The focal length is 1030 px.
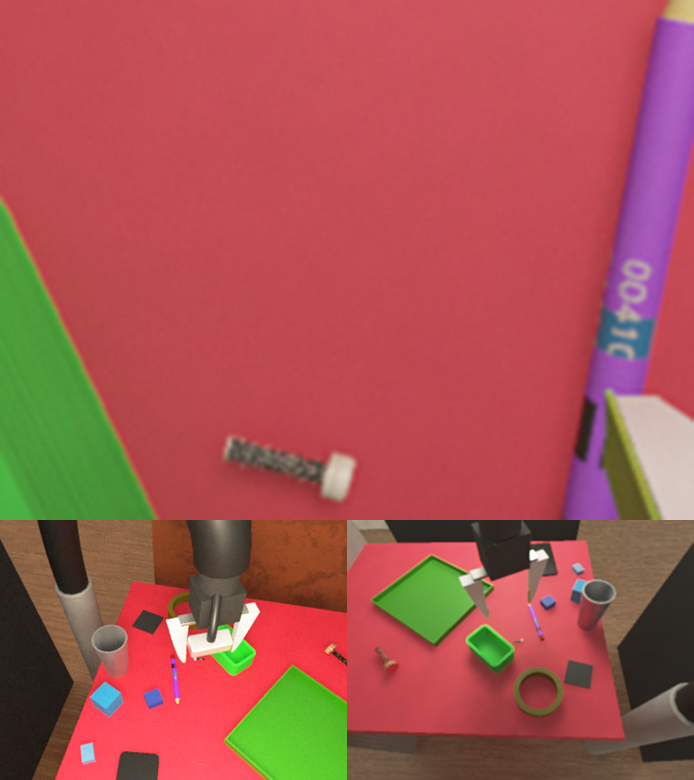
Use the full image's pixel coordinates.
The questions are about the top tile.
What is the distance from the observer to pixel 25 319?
0.186m

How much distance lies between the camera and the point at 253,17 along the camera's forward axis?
17.9cm

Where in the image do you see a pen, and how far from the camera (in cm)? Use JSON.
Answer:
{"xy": [637, 261], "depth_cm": 17.6}

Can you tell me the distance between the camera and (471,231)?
7.36 inches

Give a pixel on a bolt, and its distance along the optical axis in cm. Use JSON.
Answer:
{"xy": [294, 465], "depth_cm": 19.7}

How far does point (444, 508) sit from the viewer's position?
0.665 feet

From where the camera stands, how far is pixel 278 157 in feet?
0.610

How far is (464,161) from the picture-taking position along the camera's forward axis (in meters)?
0.183

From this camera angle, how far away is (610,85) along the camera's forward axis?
17.7 cm
